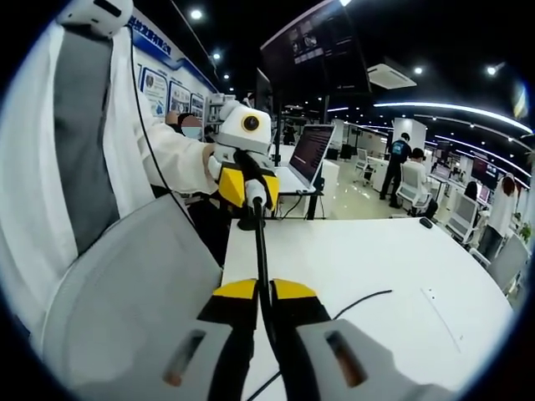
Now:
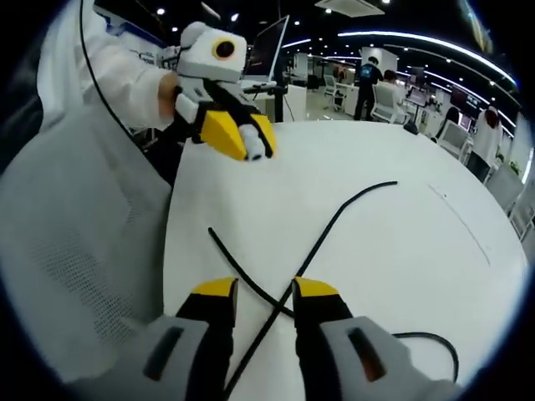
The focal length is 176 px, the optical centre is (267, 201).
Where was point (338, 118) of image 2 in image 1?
[365, 193]
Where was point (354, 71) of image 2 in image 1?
[385, 141]
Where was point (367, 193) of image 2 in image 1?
[364, 301]
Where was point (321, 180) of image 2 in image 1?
[333, 287]
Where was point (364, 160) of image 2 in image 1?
[372, 268]
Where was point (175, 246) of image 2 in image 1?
hidden
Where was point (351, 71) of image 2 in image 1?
[383, 141]
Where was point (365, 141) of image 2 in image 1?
[379, 245]
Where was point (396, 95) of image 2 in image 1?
[421, 175]
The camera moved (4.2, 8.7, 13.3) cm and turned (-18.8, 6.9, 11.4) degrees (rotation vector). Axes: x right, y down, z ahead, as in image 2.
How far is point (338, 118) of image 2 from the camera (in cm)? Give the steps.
In image 1: (365, 193)
Lens distortion: too large to triangulate
Estimated depth ~ 322.5 cm
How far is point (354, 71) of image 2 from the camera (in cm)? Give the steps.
In image 1: (385, 141)
Lens distortion: too large to triangulate
Estimated depth ~ 394.3 cm
